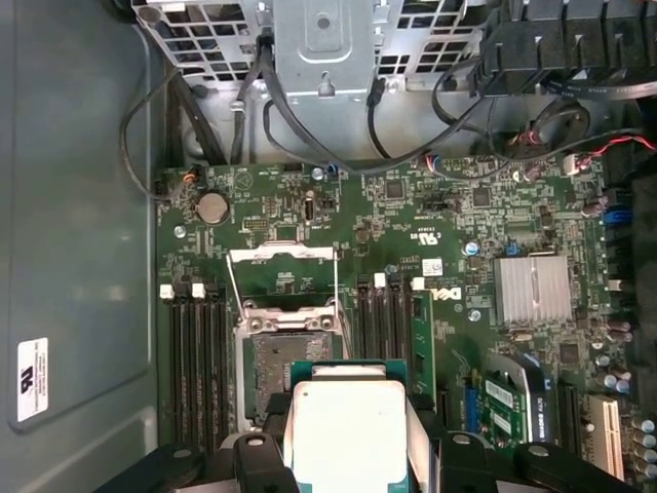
The real-world distance between the cpu cover @ [282, 250] and point [236, 248] is approximately 3.2 centimeters.
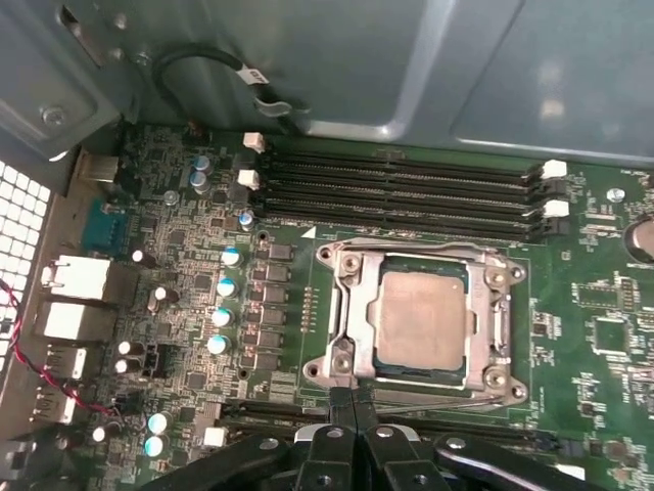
The real-world distance between the green board @ [184, 206] and the cpu cover @ [345, 306] is approximately 9.6 centimeters.
